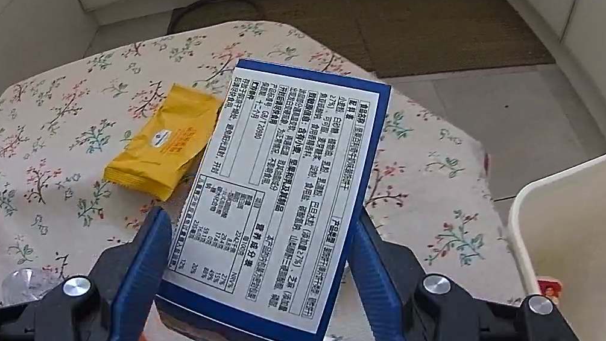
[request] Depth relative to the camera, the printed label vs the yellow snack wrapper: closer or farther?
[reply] Closer
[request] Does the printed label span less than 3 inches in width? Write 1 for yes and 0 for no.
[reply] 1
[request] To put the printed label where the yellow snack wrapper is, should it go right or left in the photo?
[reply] Left
